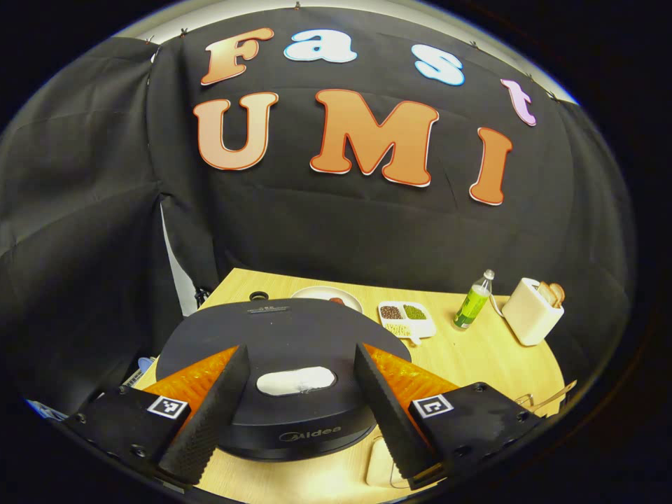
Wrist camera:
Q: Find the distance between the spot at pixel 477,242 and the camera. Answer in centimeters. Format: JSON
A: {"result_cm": 67.6}
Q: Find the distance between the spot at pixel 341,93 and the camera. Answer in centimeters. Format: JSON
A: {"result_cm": 49.3}
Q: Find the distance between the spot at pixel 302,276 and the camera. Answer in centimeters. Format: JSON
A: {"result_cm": 80.4}
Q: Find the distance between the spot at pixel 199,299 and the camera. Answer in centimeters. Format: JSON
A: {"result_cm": 95.6}
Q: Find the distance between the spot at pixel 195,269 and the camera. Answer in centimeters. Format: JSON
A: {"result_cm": 90.2}
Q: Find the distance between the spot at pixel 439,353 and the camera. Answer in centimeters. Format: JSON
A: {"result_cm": 46.2}
